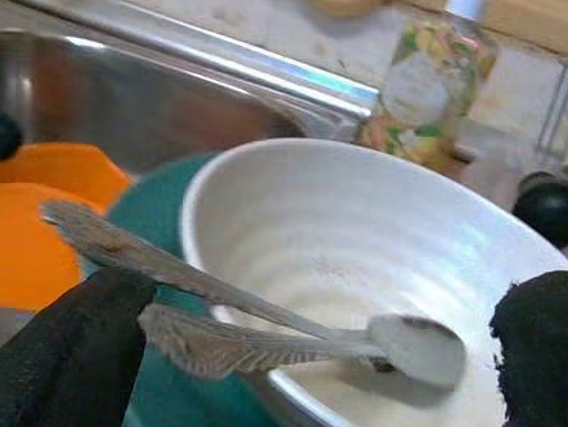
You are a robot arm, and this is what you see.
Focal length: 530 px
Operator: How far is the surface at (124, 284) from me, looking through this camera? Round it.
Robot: It's roughly 9 cm from the lens.
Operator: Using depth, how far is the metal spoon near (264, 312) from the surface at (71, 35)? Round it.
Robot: Looks like 50 cm.
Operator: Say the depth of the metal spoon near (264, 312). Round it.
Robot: I'd say 15 cm.
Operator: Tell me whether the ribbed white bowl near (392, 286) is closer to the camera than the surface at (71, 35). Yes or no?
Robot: yes
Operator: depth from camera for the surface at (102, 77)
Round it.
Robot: About 55 cm.
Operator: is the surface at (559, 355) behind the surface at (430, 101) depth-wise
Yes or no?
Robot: no
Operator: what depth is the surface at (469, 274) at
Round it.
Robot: Close to 23 cm.
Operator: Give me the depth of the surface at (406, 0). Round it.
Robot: Depth: 54 cm.
